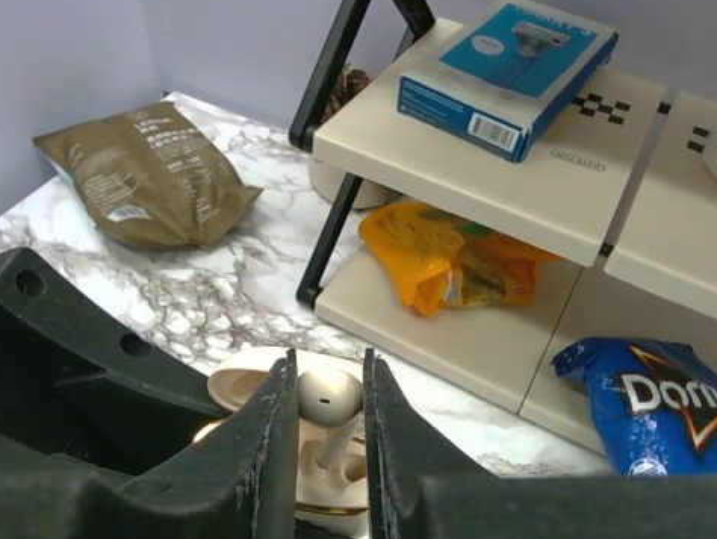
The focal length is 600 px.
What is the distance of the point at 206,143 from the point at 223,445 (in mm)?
731

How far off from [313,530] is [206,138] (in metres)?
0.697

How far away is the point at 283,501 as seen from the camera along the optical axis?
0.397 feet

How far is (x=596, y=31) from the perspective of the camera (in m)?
0.538

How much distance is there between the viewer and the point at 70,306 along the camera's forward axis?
166 millimetres

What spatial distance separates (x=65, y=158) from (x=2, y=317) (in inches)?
26.40

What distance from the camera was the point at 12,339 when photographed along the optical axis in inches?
6.19

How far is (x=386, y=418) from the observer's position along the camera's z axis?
0.340 ft

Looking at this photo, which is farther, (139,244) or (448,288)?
(139,244)

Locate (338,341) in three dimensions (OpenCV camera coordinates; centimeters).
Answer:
(-2.1, 7.5, 61.8)

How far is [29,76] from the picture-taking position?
0.733 m

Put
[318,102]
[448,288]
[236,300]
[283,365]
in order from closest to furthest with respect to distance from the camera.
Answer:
[283,365] → [318,102] → [448,288] → [236,300]

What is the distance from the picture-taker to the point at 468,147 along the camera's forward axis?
0.467m

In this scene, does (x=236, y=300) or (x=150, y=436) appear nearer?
(x=150, y=436)

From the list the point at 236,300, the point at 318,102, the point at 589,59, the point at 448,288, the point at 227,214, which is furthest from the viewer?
the point at 227,214

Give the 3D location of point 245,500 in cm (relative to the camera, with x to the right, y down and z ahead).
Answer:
(-1.7, 3.4, 8.5)

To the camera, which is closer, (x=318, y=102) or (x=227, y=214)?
(x=318, y=102)

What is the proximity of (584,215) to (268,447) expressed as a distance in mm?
367

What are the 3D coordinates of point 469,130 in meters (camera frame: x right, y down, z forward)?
(0.086, -0.106, 0.463)

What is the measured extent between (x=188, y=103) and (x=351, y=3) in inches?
19.87

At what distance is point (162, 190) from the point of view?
716 millimetres

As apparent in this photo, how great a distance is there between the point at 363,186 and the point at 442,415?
0.287 meters

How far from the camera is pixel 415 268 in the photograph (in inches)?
22.51
